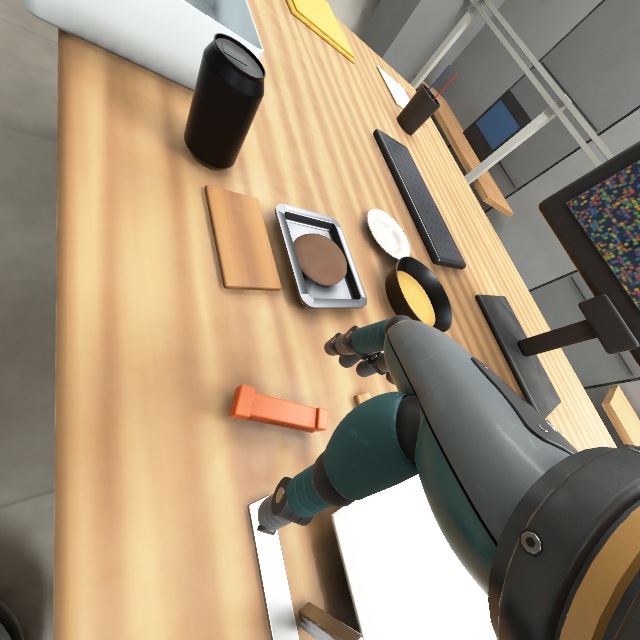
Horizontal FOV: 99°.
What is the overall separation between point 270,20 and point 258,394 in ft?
2.982

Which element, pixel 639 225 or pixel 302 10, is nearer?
pixel 639 225

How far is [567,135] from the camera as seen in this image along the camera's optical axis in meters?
2.189

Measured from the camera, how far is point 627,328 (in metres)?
0.540

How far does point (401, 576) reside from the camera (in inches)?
10.05

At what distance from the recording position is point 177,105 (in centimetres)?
36.3

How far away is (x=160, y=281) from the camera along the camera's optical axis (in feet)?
0.840

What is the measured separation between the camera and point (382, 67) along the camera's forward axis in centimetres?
117.8

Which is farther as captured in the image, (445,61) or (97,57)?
(445,61)

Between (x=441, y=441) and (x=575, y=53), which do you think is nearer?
(x=441, y=441)

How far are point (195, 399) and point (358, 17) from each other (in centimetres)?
368.7

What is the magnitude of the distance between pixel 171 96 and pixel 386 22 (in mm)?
2918

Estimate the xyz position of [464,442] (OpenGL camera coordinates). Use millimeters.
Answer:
(38, -32, -71)

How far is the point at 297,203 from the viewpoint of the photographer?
1.407ft

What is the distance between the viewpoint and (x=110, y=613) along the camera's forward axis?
160mm

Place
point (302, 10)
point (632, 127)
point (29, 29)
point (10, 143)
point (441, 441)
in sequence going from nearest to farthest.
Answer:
1. point (441, 441)
2. point (302, 10)
3. point (10, 143)
4. point (29, 29)
5. point (632, 127)

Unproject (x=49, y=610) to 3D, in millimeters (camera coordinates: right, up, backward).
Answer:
(-604, -648, -608)

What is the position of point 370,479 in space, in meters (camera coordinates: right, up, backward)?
(0.018, -0.056, -0.096)

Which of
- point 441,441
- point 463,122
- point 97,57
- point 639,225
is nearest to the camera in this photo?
point 441,441

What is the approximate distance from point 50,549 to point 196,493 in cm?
80.7

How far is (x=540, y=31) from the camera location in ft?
7.540

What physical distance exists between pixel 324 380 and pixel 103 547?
217mm

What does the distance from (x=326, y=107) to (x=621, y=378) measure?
274.9cm
